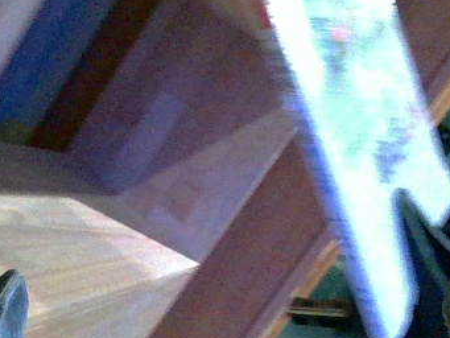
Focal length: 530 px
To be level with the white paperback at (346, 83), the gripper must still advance 0.18 m.
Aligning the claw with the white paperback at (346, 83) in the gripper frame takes 0.07 m to the right and 0.02 m down.
